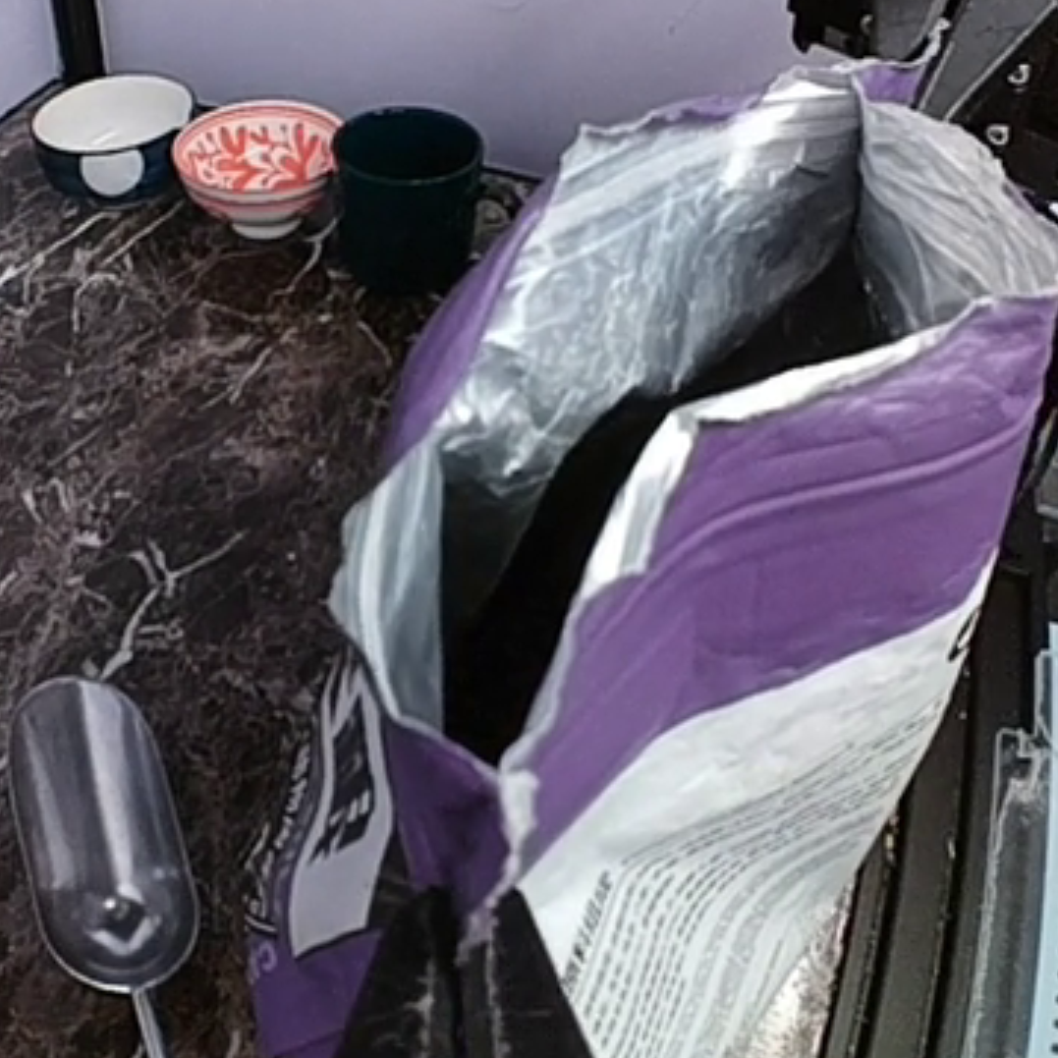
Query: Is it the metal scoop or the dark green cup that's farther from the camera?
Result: The dark green cup sits farther back.
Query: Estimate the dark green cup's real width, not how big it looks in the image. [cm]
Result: Probably around 8.0 centimetres.
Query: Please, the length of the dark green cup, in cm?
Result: Roughly 11.7 centimetres at its longest.
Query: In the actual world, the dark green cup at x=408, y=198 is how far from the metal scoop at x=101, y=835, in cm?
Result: 36.9 centimetres or so.
